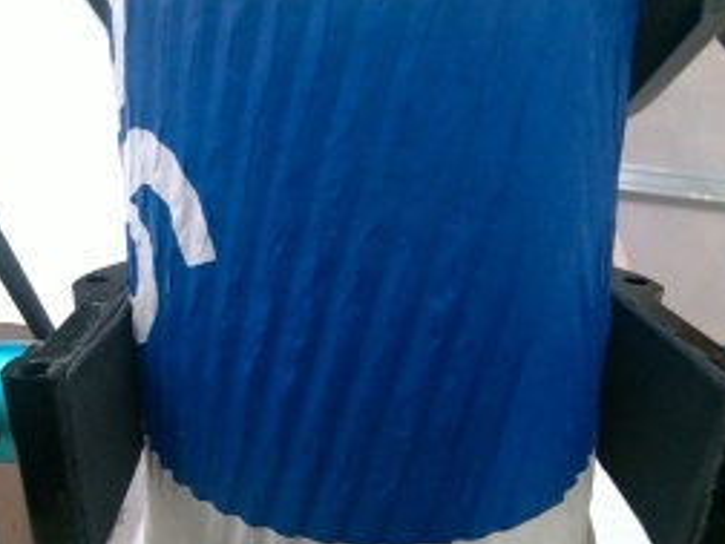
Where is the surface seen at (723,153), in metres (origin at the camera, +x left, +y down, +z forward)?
(-0.874, -0.286, 1.618)

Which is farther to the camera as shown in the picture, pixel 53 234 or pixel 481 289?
pixel 53 234

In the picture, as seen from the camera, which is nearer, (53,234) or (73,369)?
(73,369)

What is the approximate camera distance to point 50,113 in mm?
315

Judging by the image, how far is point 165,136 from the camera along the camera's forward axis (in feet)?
0.217

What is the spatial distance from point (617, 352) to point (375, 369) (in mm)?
42

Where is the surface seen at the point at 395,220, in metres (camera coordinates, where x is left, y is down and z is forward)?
(-0.003, -0.005, 0.062)

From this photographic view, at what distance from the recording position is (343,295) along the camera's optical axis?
64mm

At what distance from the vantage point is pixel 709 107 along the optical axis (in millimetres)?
1749

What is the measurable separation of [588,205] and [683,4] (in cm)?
3.0

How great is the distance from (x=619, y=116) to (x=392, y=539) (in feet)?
0.178

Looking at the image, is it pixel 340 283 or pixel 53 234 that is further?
pixel 53 234

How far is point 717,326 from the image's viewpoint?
124.8 cm

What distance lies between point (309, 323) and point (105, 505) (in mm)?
38

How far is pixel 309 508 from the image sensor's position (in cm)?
7.0

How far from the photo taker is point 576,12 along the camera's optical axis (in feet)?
0.202

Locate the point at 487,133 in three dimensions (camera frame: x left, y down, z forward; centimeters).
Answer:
(-1.2, -1.3, 6.1)

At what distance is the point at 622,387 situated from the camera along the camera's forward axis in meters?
0.090

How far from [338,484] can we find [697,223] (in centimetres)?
156.7

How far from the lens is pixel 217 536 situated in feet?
0.248

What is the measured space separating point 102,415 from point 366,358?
3.5cm
